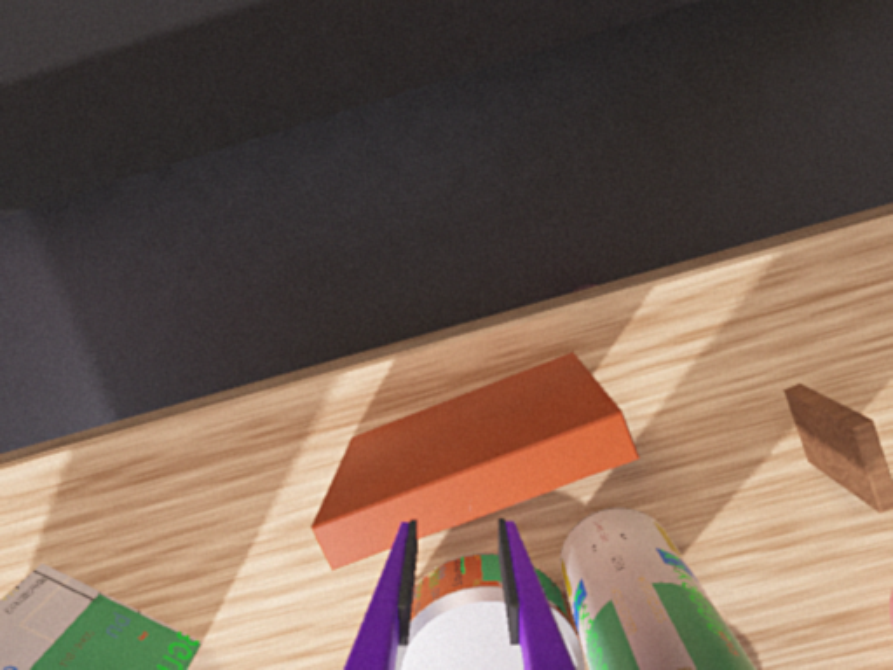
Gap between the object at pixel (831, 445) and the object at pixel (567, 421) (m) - 0.088 m
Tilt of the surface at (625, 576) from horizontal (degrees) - 90°
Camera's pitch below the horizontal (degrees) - 79°
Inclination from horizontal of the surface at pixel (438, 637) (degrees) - 0°
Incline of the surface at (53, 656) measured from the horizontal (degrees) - 90°
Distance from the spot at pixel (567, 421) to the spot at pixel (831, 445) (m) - 0.128 m
